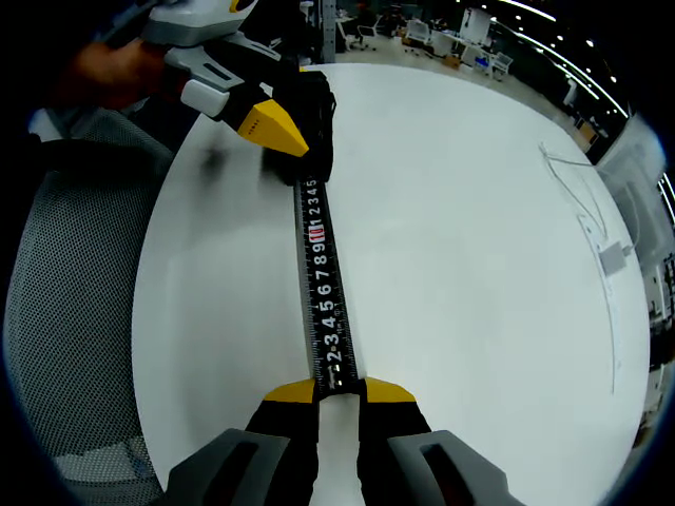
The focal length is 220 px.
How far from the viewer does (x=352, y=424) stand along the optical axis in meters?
0.112

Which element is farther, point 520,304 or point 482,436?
point 520,304

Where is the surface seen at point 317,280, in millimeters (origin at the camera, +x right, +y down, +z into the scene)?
(-13, 7, 130)

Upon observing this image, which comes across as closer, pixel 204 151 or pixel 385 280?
pixel 385 280

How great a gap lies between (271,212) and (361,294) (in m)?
0.094

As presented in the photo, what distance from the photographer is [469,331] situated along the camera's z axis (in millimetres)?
134

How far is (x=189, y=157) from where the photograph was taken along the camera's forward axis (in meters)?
0.203

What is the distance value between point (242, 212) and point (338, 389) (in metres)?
0.149

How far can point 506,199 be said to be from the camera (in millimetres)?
183

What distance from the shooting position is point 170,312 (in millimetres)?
134

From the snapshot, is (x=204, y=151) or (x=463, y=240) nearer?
(x=463, y=240)

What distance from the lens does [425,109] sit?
24.2 cm

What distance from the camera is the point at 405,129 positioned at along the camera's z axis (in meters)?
0.215

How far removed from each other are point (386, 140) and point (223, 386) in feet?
0.854

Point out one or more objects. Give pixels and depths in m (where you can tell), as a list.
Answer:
- mesh chair (74,317)
- case (307,131): 0.140 m

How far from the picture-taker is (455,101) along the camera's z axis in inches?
10.61

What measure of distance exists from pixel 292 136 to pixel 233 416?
0.191 m

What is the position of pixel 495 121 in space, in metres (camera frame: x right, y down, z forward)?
(0.276, -0.263, 0.260)
